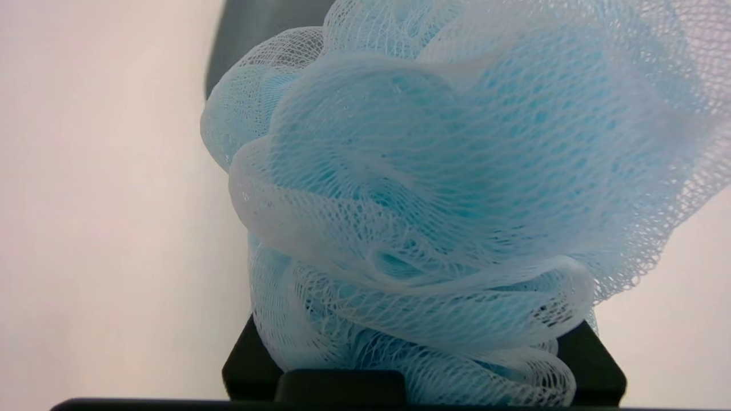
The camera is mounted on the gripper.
Question: I want to know how far the spot at (24, 140) is from the camera.
Answer: about 246 millimetres

Question: i need the depth for the spot at (6, 285)
Answer: about 243 millimetres

Question: Tell me the distance from the viewpoint to the spot at (169, 193).
Answer: about 240 millimetres

Question: What's the depth of the spot at (218, 341) in this frame?
Answer: about 235 millimetres

Question: How far from the camera would you say the spot at (191, 115) is?
Answer: about 241 millimetres

Question: camera to the spot at (5, 259) distance pls
Answer: about 244 millimetres

